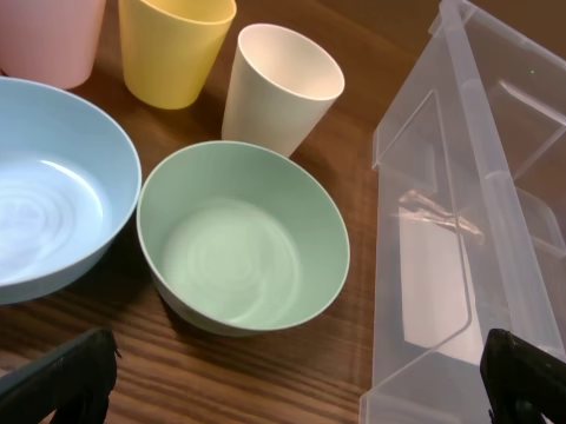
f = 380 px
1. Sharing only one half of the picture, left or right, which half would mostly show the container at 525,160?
right
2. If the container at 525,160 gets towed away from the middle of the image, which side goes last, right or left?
left
